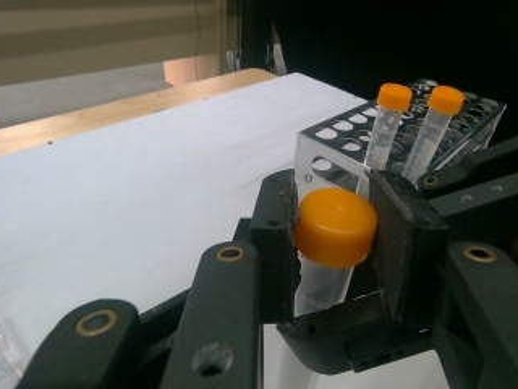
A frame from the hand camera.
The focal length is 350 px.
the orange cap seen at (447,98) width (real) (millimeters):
22
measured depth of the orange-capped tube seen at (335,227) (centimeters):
9
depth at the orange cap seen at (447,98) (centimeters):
23
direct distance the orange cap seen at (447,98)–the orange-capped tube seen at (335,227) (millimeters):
172
